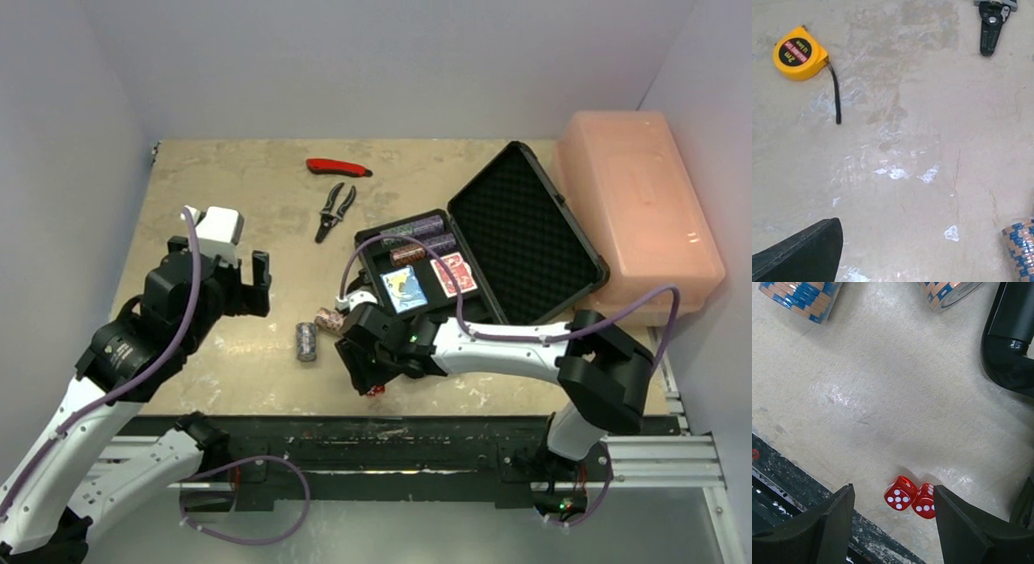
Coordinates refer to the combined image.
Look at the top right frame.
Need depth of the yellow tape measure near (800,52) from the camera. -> ~50.0 cm
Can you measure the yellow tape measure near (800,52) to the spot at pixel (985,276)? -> ~33.9 cm
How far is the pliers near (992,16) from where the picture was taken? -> ~48.1 cm
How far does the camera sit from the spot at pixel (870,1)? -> ~53.4 cm
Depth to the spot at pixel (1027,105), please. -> ~44.3 cm
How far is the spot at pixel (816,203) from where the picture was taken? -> ~45.2 cm
